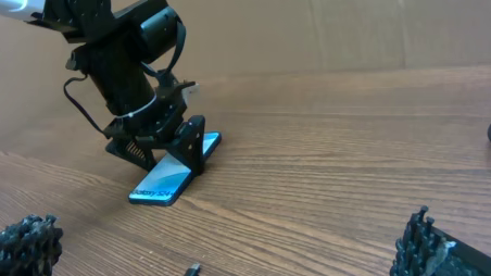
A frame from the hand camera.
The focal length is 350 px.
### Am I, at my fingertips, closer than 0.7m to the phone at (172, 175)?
yes

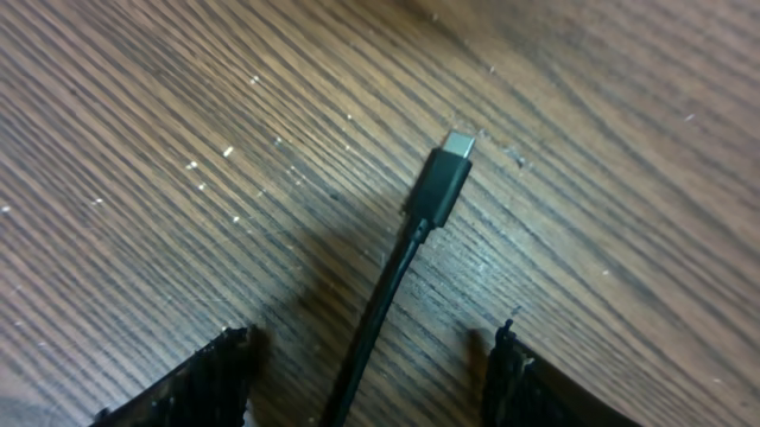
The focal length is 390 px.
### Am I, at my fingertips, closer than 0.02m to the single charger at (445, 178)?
no

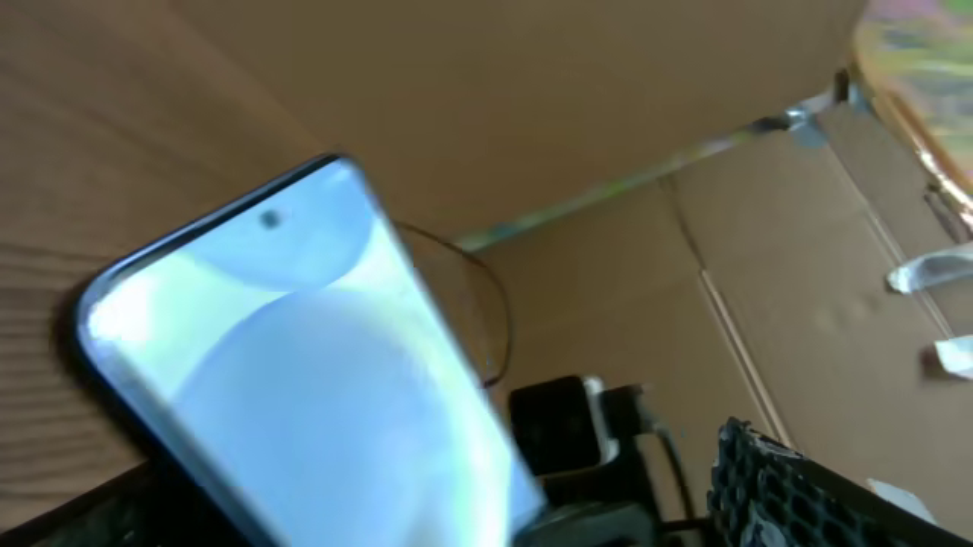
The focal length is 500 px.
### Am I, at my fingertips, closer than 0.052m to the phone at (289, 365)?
yes

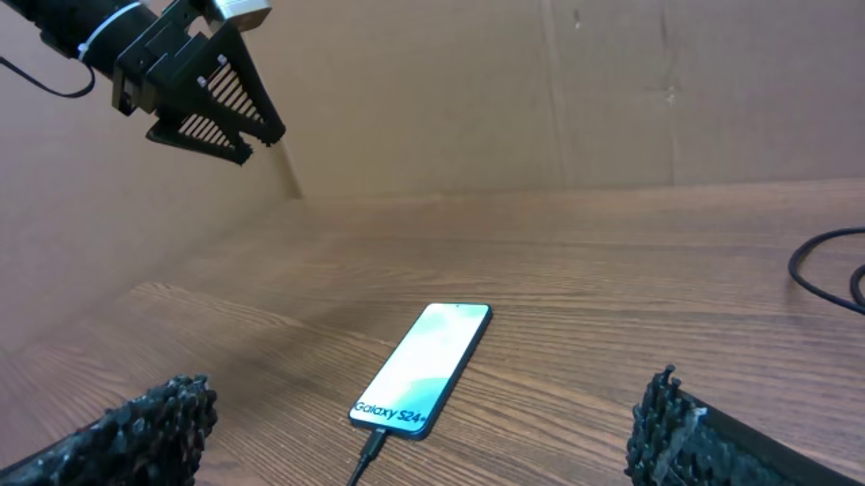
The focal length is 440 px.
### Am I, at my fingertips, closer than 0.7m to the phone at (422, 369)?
yes

